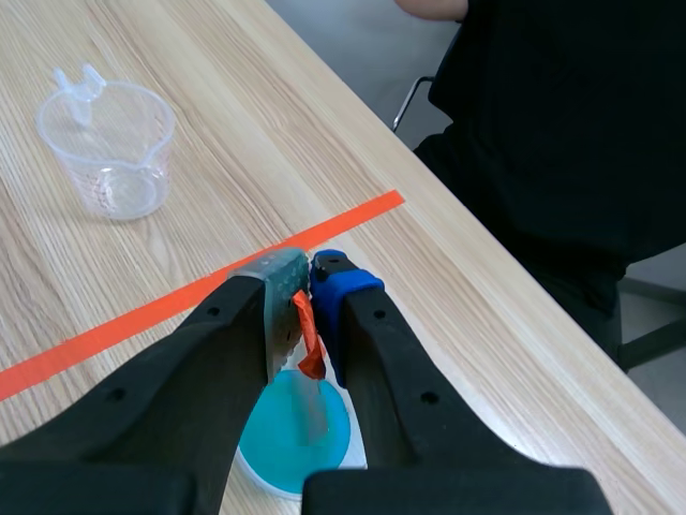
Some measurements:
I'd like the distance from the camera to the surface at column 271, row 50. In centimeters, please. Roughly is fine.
56 cm

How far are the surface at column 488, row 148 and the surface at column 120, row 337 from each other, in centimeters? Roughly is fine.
54 cm

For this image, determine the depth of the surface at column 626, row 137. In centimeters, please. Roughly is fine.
53 cm

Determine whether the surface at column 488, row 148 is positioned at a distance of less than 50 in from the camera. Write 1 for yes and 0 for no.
1

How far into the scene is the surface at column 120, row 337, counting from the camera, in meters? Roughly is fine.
0.32 m

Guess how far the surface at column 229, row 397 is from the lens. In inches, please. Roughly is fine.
4 in

